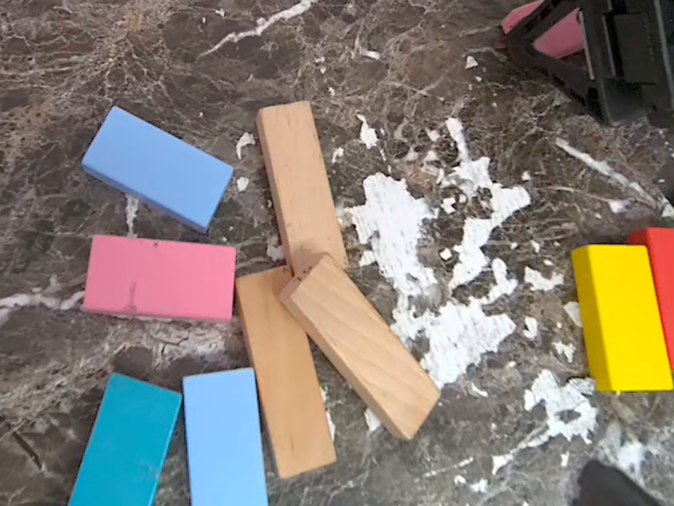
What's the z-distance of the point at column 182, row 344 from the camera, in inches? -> 10.6 inches.
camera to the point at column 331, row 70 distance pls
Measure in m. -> 0.306 metres.
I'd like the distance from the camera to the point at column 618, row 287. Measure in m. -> 0.305 metres.
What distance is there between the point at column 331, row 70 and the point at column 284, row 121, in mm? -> 44 millimetres.
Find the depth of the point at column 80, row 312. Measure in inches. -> 10.3 inches.
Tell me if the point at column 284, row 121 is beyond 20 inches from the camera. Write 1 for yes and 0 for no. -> 0
